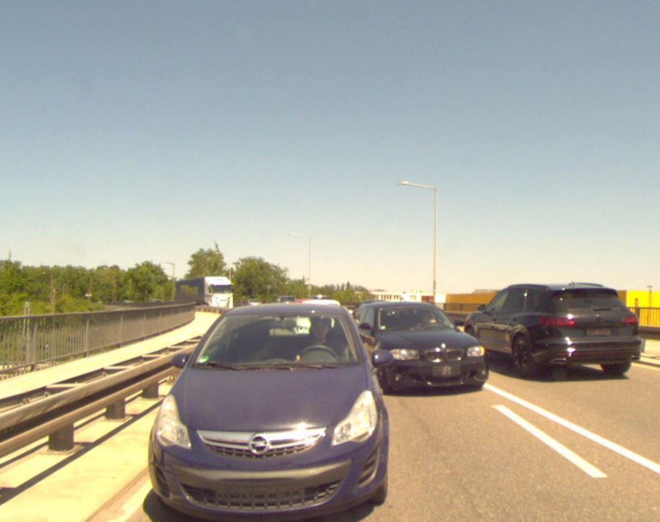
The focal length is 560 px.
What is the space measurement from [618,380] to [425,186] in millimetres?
27714

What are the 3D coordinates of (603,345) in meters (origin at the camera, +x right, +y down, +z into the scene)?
(4.08, 1.26, 8.10)

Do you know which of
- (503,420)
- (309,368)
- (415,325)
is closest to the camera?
(309,368)

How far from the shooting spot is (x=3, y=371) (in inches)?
359

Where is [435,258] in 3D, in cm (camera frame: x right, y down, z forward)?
(699, -9, 3646)

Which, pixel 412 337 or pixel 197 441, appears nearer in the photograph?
pixel 197 441

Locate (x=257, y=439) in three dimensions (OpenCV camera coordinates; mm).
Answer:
(-440, 1113, 3454)

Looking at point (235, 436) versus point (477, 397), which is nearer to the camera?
point (235, 436)

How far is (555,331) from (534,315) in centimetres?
95

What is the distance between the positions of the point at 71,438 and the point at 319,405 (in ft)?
7.65

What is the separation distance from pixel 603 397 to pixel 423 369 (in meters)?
2.94

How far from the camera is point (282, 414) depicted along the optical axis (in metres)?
3.76

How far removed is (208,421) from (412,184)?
111ft

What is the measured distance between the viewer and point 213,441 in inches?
136

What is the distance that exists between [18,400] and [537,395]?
25.5ft

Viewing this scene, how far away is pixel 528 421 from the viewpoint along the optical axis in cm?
694

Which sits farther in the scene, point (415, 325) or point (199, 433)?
point (415, 325)

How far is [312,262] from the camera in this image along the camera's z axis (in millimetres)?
65660

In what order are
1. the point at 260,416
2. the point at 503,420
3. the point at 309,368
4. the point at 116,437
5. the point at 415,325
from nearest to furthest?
the point at 260,416
the point at 309,368
the point at 116,437
the point at 503,420
the point at 415,325

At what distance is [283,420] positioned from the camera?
3.72 m

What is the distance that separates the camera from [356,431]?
12.1ft

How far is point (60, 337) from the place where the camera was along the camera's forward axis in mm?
11111

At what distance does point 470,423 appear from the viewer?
6.94m
